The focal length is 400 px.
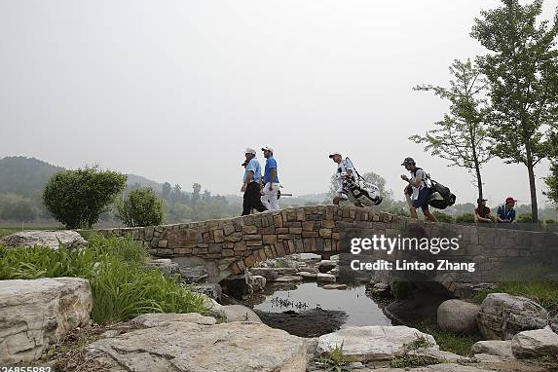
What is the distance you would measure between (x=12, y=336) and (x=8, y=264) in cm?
157

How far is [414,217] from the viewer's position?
1017 cm

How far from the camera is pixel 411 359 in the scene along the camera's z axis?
12.3 feet

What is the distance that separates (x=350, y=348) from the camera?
3.94 metres

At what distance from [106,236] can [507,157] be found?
42.8ft

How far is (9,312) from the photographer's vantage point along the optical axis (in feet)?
8.68

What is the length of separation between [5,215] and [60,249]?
47405mm

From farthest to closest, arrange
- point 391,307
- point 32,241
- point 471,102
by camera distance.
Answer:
point 471,102, point 391,307, point 32,241

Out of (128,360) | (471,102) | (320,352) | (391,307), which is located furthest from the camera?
(471,102)

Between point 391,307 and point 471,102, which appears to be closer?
point 391,307

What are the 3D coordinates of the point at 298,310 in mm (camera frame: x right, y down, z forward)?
(592, 3771, 12054)

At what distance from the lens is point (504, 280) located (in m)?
9.65

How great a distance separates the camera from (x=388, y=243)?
10291 mm

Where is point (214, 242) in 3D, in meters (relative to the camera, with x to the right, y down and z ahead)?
(-1.49, 1.33, 9.27)

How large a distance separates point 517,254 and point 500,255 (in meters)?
0.44

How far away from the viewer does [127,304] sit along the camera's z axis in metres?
4.08

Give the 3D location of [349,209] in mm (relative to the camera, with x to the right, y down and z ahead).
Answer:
(1758, 600, 9934)

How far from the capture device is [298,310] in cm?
1205

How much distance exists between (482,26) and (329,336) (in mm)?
13912

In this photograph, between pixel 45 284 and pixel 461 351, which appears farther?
pixel 461 351

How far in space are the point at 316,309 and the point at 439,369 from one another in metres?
8.91

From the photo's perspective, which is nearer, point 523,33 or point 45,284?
point 45,284

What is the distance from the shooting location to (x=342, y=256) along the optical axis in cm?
1835
